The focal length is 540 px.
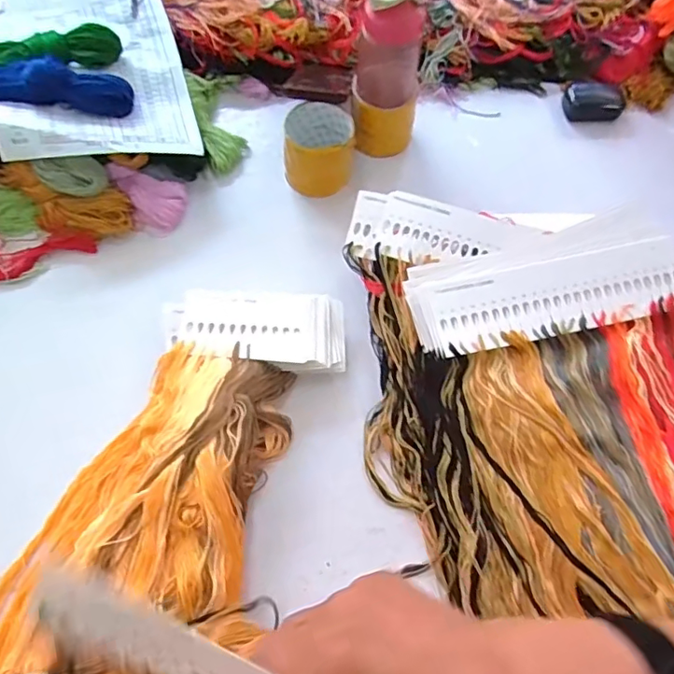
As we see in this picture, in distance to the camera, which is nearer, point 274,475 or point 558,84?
point 274,475

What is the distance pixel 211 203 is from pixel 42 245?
0.655 feet

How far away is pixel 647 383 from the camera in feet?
1.754

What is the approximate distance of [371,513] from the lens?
1.723ft

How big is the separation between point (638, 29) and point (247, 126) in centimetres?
56.4

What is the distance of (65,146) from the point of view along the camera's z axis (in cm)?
58.1

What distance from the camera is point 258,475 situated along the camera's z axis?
0.528m

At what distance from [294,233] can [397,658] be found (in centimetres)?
53.0

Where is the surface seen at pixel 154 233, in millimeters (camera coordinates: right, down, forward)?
(-218, -123, 650)

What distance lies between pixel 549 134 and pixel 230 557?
67.4 cm

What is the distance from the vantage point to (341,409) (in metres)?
0.565

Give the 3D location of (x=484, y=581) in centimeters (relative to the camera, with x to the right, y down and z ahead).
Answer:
(12.9, 21.3, 47.5)

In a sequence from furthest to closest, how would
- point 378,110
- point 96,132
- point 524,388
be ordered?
point 378,110, point 96,132, point 524,388

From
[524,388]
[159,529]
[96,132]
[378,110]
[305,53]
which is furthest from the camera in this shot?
[305,53]

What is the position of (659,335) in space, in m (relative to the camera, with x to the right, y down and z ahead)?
(0.330, -0.001, 0.557)

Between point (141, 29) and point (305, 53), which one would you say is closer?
point (141, 29)

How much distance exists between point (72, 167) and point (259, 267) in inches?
9.07

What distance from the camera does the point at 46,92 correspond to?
23.32 inches

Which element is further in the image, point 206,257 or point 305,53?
point 305,53

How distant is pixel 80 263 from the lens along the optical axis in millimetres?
628

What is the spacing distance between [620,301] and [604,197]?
0.242m

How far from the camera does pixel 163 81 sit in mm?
662

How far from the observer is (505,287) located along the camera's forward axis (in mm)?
557
